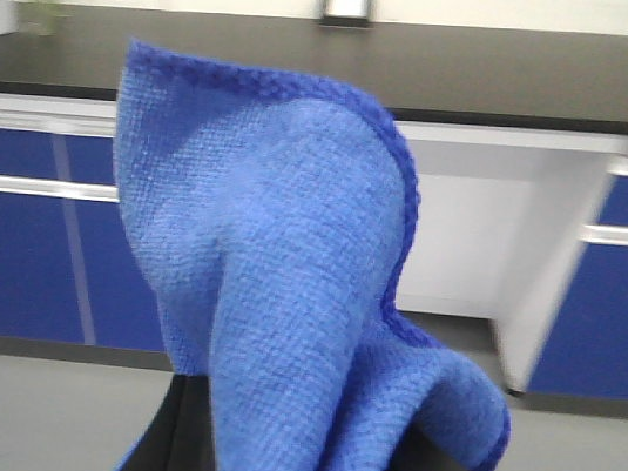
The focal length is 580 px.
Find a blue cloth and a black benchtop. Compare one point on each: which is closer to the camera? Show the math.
Blue cloth: pixel (265, 181), depth ≈ 10.0 cm
Black benchtop: pixel (432, 73), depth ≈ 120.6 cm
Depths: 10.0 < 120.6
Closer: blue cloth
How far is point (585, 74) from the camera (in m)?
1.236
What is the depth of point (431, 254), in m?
1.592
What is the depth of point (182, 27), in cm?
147.0
